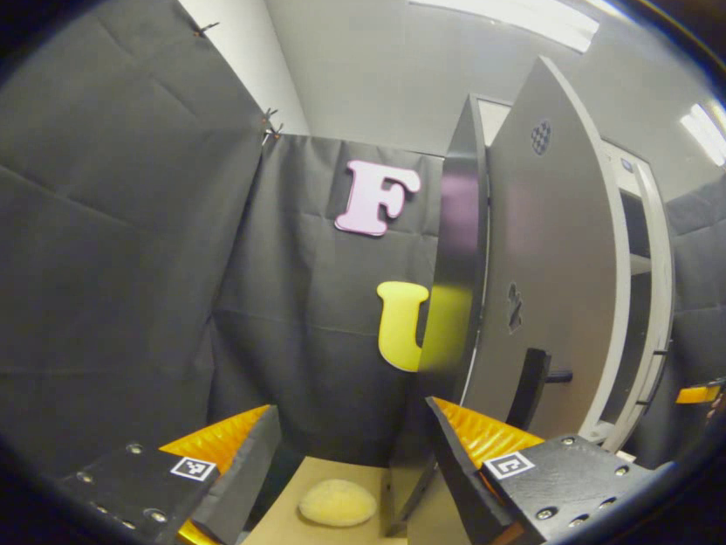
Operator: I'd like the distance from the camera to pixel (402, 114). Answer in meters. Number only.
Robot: 2.144
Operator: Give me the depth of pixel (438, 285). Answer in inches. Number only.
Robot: 23.7
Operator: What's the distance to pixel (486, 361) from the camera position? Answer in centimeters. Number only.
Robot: 32.0
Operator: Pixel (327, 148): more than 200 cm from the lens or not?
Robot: no
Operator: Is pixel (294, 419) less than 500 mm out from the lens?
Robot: no
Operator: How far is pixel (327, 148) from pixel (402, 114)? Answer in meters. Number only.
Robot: 1.630
